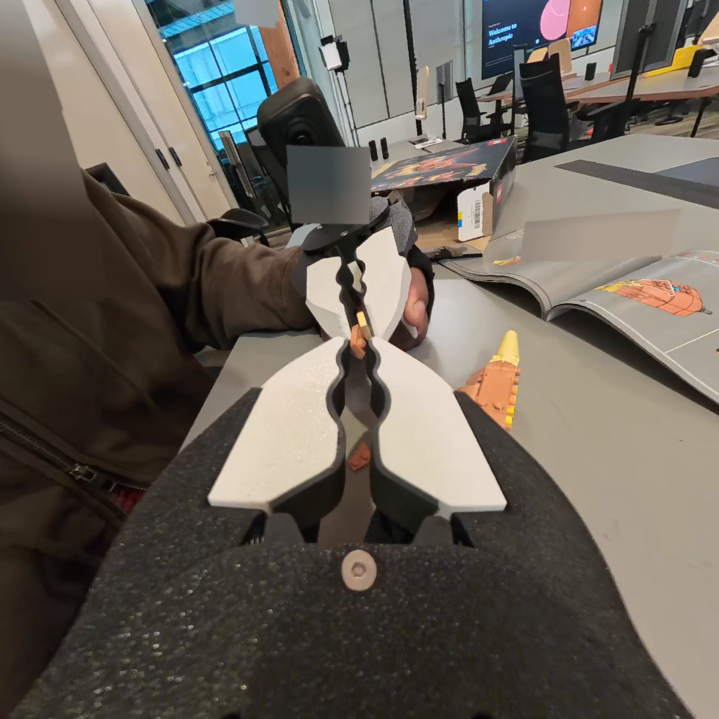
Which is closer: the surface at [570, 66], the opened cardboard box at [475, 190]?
From the camera's viewpoint, the closer of the surface at [570, 66] and the opened cardboard box at [475, 190] is the opened cardboard box at [475, 190].
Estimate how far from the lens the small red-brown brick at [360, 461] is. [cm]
The depth at the small red-brown brick at [360, 461] is 20.2 cm.
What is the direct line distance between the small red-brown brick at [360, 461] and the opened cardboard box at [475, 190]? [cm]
The Euclidean distance from the small red-brown brick at [360, 461] to the opened cardboard box at [475, 190] measures 37.4 cm.
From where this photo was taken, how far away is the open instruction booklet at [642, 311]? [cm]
Along the camera's viewing axis, the open instruction booklet at [642, 311] is 21.0 cm out.
